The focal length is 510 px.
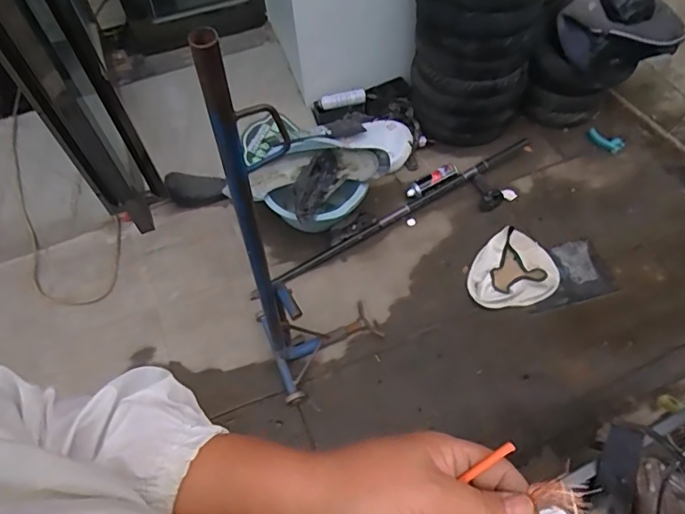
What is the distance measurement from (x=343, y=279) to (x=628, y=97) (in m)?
1.467

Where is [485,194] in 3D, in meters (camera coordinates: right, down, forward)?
(0.500, -0.217, 1.770)

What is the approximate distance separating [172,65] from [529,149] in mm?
1433

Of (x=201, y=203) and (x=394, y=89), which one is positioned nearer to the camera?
(x=201, y=203)

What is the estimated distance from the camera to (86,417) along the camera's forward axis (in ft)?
0.990

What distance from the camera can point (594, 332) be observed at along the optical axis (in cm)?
149.4

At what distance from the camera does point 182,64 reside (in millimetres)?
2033

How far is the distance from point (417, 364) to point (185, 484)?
4.015ft

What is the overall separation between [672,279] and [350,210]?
1010 mm

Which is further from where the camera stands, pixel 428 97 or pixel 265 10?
pixel 265 10

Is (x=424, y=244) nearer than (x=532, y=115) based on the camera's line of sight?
Yes

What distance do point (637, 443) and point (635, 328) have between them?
42.00 inches

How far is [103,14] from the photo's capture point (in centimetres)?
227.8

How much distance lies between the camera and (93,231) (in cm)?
173.3

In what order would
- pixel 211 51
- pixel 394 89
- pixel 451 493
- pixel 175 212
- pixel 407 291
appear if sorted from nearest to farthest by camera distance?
pixel 451 493 → pixel 211 51 → pixel 407 291 → pixel 175 212 → pixel 394 89

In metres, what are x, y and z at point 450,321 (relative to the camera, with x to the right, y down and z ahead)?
(0.324, 0.194, 1.516)

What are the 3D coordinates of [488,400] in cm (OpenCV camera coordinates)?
(39.9, 39.2, 138.5)

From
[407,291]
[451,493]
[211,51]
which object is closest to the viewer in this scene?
[451,493]

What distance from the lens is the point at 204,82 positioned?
23.94 inches

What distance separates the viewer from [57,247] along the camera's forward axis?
1729 millimetres

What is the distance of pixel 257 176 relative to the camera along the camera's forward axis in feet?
5.299

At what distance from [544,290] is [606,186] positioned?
1.888ft

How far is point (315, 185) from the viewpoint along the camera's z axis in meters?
1.649
